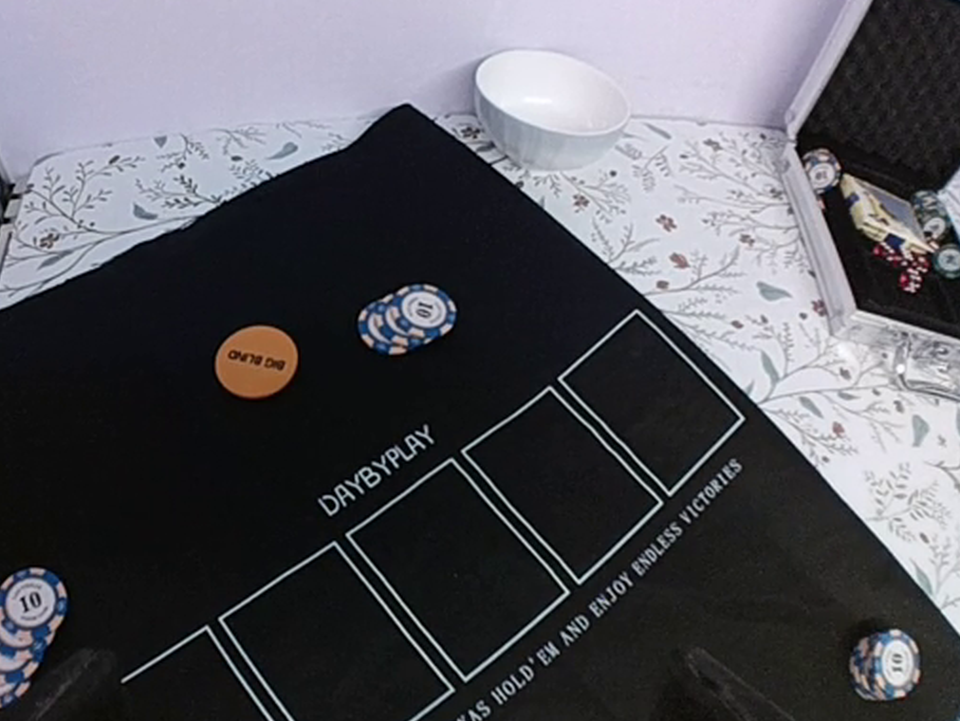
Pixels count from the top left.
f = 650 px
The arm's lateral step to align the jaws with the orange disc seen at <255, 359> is 8 cm left.
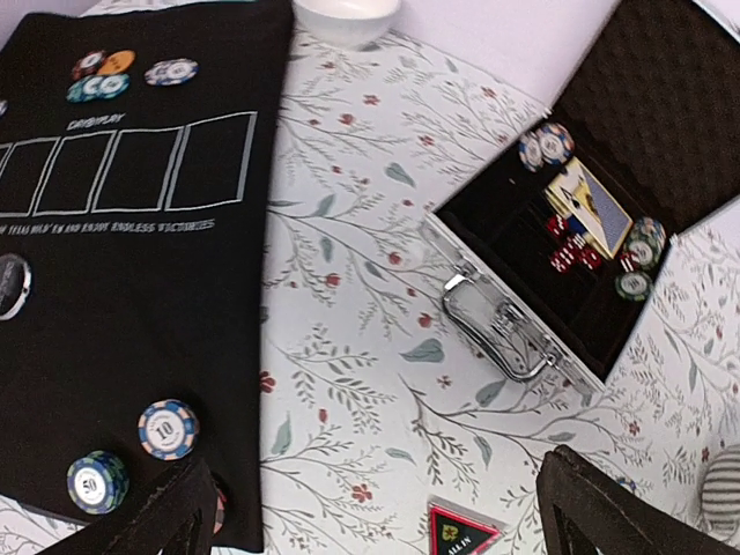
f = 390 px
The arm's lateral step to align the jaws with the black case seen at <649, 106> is 25 cm right.
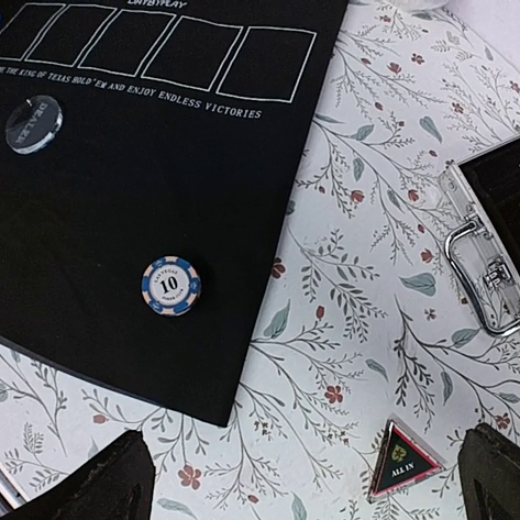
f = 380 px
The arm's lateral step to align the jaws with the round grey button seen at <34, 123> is 24 cm left.
